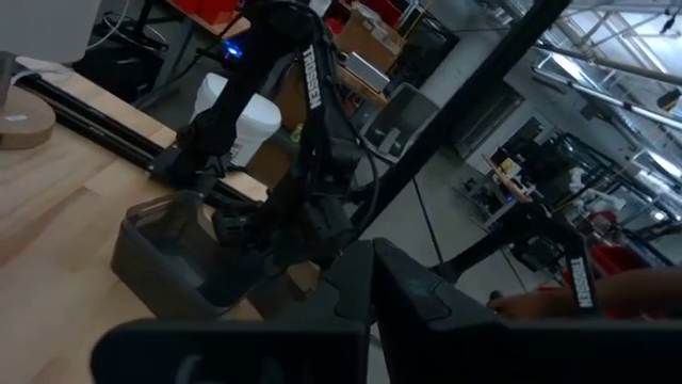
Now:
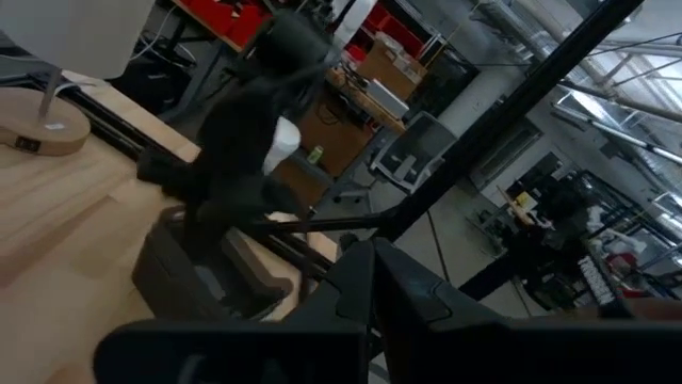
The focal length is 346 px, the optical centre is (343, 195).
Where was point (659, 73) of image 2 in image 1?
[635, 30]
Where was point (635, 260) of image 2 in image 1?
[615, 217]
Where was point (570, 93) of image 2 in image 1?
[550, 56]
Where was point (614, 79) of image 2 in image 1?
[592, 39]
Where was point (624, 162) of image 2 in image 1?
[604, 123]
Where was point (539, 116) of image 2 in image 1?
[520, 82]
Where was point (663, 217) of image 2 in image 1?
[641, 174]
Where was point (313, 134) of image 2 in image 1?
[294, 112]
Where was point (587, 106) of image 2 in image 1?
[567, 68]
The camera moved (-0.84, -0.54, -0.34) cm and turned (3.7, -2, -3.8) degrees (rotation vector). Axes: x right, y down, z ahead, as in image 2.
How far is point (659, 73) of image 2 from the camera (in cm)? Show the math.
In image 1: (635, 30)
Lens distortion: small
Without the rotation = (635, 30) rotated by (-3.7, 2, 3.8) degrees = (658, 72)
Parallax in x = 658 - 659 = -1 px, too small to triangulate
Depth by eye: about 390.8 cm
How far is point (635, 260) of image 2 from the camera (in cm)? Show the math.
In image 1: (615, 217)
Lens distortion: small
Without the rotation = (615, 217) rotated by (-3.7, 2, 3.8) degrees = (635, 260)
Parallax in x = 635 - 635 = 0 px, too small to triangulate
Depth by eye: about 418.9 cm
